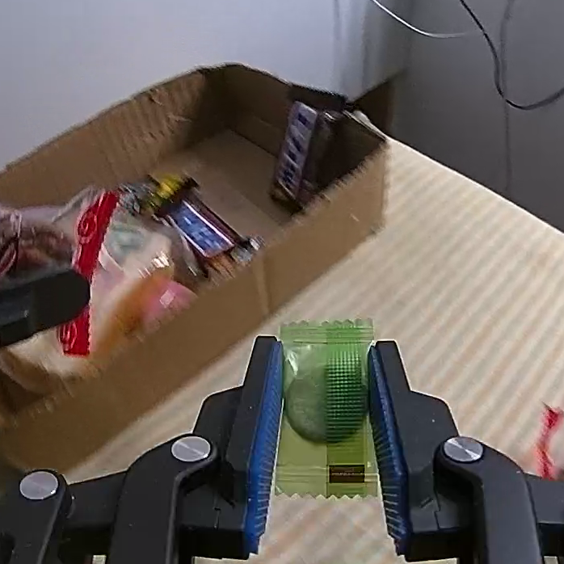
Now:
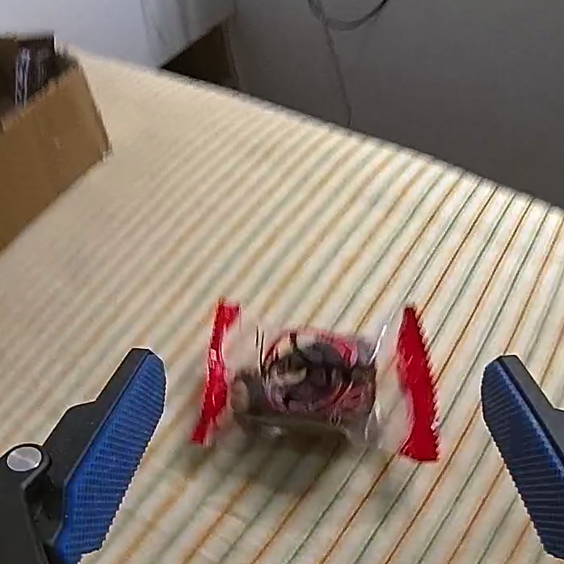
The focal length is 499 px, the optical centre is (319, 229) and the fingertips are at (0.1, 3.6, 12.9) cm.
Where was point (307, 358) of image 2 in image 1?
out of view
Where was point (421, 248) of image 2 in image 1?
out of view
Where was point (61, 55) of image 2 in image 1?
[355, 122]
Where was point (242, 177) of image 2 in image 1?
[523, 283]
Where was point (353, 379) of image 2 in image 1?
out of view
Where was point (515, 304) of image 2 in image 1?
out of view
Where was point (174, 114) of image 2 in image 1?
[439, 198]
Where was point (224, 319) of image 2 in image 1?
[550, 422]
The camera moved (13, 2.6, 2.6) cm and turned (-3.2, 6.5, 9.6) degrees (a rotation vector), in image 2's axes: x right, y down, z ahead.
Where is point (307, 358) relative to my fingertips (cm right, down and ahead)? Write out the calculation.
In image 1: out of view, so can't triangulate
Estimated depth: about 15.9 cm
Right of the camera = (x - centre x) * depth / focal length = (307 - 319) * 15.9 / 499 = -0.4 cm
Down from the camera = (y - centre y) * depth / focal length = (358 - 229) * 15.9 / 499 = 4.1 cm
Offset = (right, down, depth) - fingertips = (-0.4, 4.1, 15.9) - (0.1, 3.6, 12.9) = (-0.5, 0.5, 3.0) cm
Between the fingers? no
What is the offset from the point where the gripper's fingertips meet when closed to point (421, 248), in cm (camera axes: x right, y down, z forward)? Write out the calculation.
In image 1: out of view, so can't triangulate
Estimated depth: about 22.0 cm
Right of the camera = (x - centre x) * depth / focal length = (421 - 319) * 22.0 / 499 = 4.5 cm
Down from the camera = (y - centre y) * depth / focal length = (248 - 229) * 22.0 / 499 = 0.8 cm
Offset = (right, down, depth) - fingertips = (4.5, 0.8, 22.0) - (0.1, 3.6, 12.9) = (4.4, -2.8, 9.1) cm
Between the fingers? no
